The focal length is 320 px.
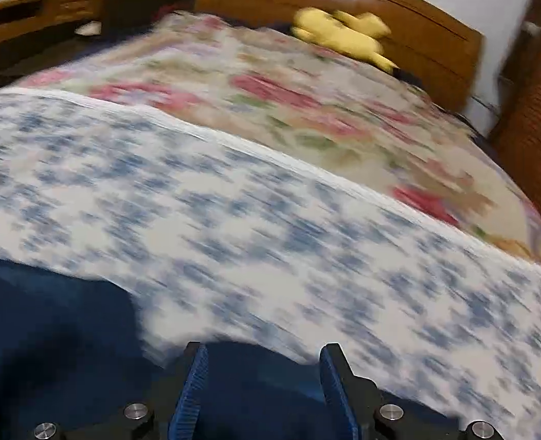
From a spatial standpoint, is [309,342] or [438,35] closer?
[309,342]

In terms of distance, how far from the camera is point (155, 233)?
298 millimetres

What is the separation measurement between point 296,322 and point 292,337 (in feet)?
0.05

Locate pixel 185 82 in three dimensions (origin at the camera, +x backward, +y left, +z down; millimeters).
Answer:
(-673, 189, -320)

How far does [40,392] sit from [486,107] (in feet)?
5.94

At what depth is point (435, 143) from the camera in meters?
0.79

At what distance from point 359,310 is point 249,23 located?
5.386 ft

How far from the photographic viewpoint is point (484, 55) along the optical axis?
1.17 m

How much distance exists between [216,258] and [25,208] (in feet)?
0.74

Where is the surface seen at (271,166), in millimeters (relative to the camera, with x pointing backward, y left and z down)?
(-442, -1, -73)

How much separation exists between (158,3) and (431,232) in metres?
1.50

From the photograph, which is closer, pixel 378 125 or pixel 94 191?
pixel 94 191

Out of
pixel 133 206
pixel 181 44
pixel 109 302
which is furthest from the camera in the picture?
pixel 181 44

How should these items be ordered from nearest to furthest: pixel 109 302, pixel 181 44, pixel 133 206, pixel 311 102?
pixel 109 302 → pixel 133 206 → pixel 311 102 → pixel 181 44

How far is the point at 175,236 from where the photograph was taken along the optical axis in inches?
11.86

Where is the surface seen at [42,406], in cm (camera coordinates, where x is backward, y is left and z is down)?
(-12.5, 13.1, 10.1)

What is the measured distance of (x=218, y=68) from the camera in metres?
0.84

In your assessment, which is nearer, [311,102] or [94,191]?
[94,191]

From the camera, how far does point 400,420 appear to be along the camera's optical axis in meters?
0.07

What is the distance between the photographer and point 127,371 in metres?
0.16

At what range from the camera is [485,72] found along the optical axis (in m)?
1.21

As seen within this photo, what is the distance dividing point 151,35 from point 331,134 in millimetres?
954

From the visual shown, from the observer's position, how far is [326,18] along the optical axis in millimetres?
1292
